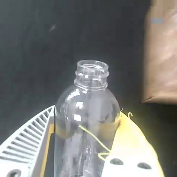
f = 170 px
Find the distance between the spot at (x=61, y=81) and the camera. Roughly is fine.
=> 29 centimetres
Check whether the distance from the camera to the spot at (x=35, y=57) exceeds 60 centimetres. (yes/no)
=> No
How far does the spot at (x=93, y=107) lie from the point of view of this shot? Roughly is fine.
=> 11 centimetres
